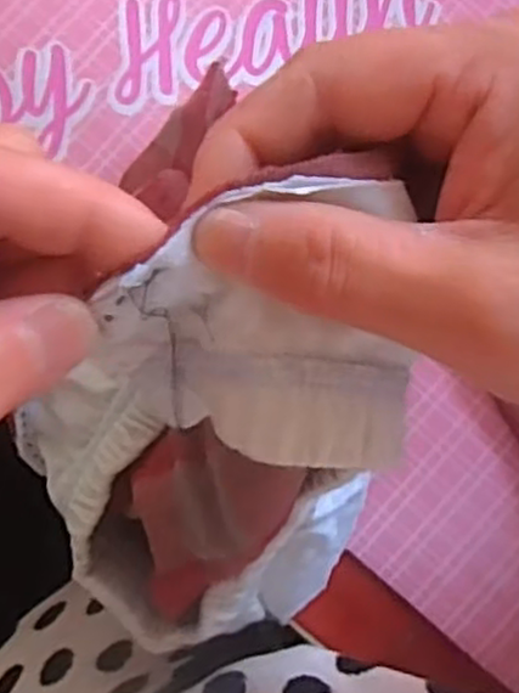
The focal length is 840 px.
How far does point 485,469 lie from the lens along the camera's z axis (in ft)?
1.069

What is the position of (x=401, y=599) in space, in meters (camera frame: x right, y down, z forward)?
(0.055, 0.095, 0.334)

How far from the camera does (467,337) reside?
0.150m

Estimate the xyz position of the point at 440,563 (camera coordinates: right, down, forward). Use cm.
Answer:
(7.0, 8.1, 33.1)

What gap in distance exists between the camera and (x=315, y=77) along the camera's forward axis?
0.515 ft

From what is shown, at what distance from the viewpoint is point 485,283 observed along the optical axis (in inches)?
5.79

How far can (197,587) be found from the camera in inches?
10.62

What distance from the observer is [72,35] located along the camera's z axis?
1.035 feet

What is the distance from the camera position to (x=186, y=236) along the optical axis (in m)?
0.161

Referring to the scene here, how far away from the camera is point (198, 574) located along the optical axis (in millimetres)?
267

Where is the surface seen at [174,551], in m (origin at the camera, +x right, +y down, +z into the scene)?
(-0.026, 0.062, 0.273)

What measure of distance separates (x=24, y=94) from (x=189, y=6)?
7.3 cm

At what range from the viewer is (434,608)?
33.3 centimetres
